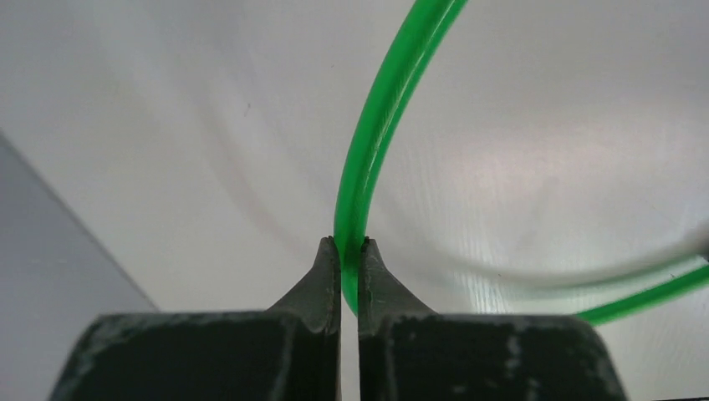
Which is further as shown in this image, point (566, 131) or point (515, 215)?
point (515, 215)

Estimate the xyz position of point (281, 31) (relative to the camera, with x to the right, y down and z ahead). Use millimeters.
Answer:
(-38, -87, 182)

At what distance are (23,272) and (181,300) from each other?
112mm

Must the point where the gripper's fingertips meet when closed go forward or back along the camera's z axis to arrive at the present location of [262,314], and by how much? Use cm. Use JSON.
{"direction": "back", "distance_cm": 11.5}

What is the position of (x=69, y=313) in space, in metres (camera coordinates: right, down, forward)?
(-0.238, 0.093, 0.296)

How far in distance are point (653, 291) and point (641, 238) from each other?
0.06m

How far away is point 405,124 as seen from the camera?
20.6 centimetres

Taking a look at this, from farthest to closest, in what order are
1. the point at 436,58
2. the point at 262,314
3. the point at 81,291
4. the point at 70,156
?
the point at 81,291
the point at 70,156
the point at 436,58
the point at 262,314

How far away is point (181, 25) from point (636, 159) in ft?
0.87

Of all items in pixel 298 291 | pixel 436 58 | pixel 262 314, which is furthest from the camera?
pixel 436 58

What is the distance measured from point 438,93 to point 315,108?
0.225ft

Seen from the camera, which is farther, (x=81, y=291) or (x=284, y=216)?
(x=81, y=291)

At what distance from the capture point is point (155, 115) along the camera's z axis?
8.40 inches

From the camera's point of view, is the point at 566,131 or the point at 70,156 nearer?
the point at 566,131

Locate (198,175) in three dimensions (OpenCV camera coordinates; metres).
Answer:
(-0.104, -0.017, 0.235)

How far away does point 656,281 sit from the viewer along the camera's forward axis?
25.9 cm

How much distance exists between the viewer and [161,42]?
0.19 meters

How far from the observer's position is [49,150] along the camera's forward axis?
9.16 inches

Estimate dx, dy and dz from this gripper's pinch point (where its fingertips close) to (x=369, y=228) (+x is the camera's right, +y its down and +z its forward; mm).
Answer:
(11, 1, 101)

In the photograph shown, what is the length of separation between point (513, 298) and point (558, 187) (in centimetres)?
10.3

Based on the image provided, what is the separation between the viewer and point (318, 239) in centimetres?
25.9

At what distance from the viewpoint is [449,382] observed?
0.03 meters

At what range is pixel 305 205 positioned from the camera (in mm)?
242

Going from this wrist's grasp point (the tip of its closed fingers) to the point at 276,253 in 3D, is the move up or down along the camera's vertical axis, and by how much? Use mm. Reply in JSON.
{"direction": "down", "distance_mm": 21}

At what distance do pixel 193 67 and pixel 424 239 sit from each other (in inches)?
7.04

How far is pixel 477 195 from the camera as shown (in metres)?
0.23

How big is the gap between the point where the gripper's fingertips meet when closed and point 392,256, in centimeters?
11.9
